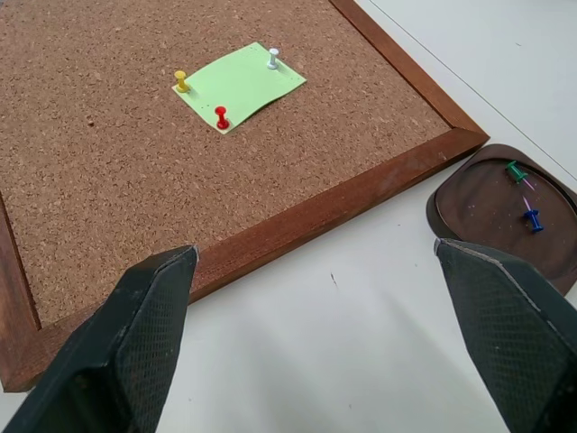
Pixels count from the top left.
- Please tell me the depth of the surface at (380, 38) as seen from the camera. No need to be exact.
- approx. 27 cm
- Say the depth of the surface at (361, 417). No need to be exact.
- approx. 17 cm
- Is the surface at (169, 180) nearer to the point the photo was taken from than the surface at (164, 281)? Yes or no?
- no
